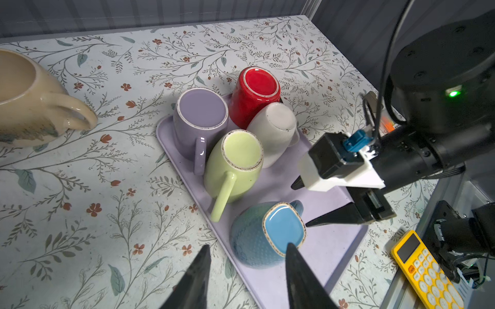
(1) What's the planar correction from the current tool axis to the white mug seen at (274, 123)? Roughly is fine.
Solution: Right: 43 mm / up: 10 mm
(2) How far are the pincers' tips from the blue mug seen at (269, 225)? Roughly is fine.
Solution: Around 102 mm
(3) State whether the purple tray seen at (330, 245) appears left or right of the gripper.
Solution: Right
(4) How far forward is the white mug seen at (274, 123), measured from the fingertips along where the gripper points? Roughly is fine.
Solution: Around 189 mm
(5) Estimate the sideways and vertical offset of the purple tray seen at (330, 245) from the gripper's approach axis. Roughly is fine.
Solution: Right: 153 mm / down: 191 mm
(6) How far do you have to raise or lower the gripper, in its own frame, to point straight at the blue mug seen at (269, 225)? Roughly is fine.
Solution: Down: 63 mm
